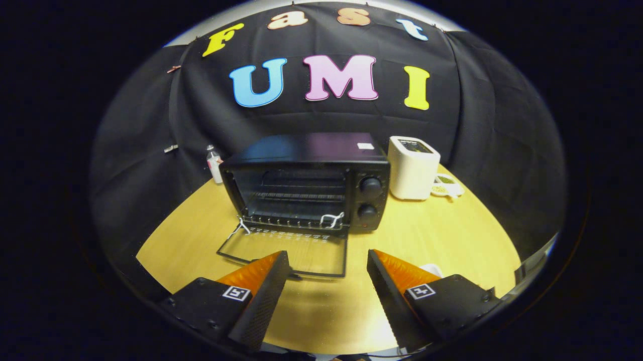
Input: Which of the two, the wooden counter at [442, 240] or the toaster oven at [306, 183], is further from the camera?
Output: the toaster oven
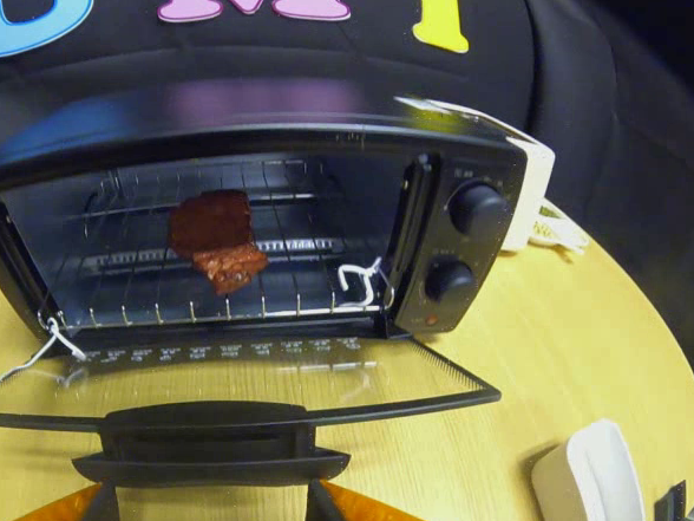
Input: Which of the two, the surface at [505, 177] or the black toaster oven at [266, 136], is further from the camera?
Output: the surface at [505, 177]
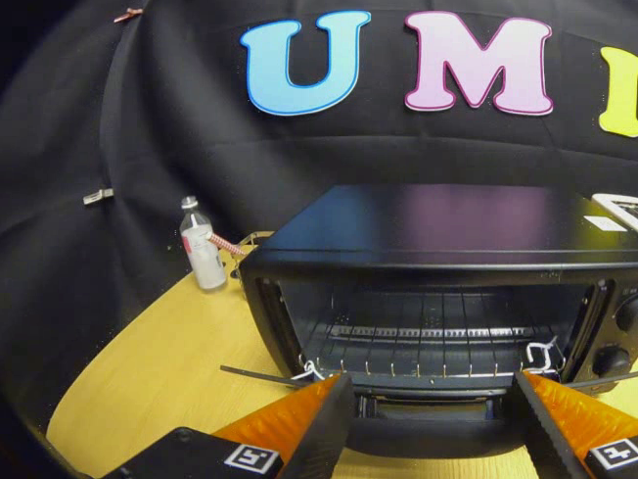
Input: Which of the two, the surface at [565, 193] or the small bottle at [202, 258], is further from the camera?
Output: the small bottle at [202, 258]
